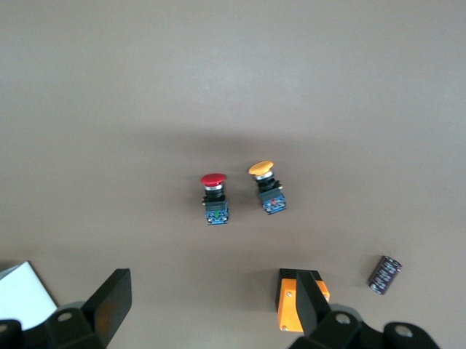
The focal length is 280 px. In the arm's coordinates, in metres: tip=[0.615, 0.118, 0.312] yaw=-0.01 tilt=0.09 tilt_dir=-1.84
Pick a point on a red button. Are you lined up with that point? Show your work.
Red button: pixel (215, 197)
Spot straight below the gripper: (230, 174)
Gap right in the picture ≈ -0.024 m
Gap up in the picture ≈ -0.031 m
Picture right, in the arm's axes = (cos(yaw), sin(yaw)) = (cos(-0.01), sin(-0.01)) = (1.000, -0.010)
Picture up, in the arm's axes = (-sin(yaw), cos(yaw)) = (0.010, 1.000)
Move = gap right × picture right + gap up × picture up = -0.024 × (1.000, -0.010) + (-0.031) × (0.010, 1.000) = (-0.024, -0.031) m
Target = tip + move = (0.615, 0.118) + (-0.024, -0.031) = (0.591, 0.087) m
Length of the move = √((-0.024)² + (-0.031)²) = 0.039 m
Lined up (within 0.02 m)? 0.039 ≥ 0.02, so no
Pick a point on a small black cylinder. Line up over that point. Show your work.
Small black cylinder: pixel (384, 273)
Spot straight below the gripper: (230, 174)
Gap right in the picture ≈ 0.263 m
Gap up in the picture ≈ -0.175 m
Picture right, in the arm's axes = (cos(yaw), sin(yaw)) = (cos(-0.01), sin(-0.01)) = (1.000, -0.010)
Picture up, in the arm's axes = (-sin(yaw), cos(yaw)) = (0.010, 1.000)
Move = gap right × picture right + gap up × picture up = 0.263 × (1.000, -0.010) + (-0.175) × (0.010, 1.000) = (0.261, -0.178) m
Target = tip + move = (0.615, 0.118) + (0.261, -0.178) = (0.876, -0.060) m
Length of the move = √(0.261² + (-0.178)²) = 0.316 m
Lined up before the move (within 0.02 m)? 0.316 ≥ 0.02, so no
